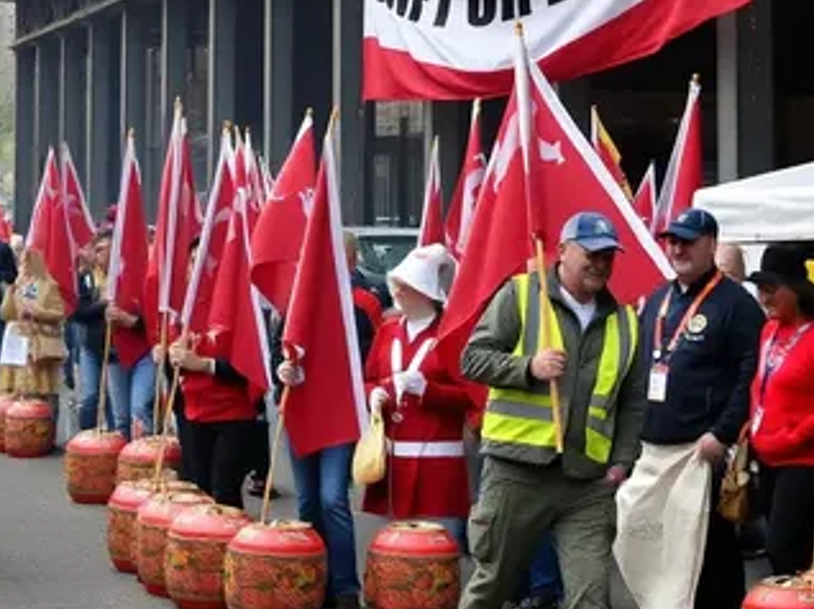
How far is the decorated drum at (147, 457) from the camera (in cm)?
1218.0
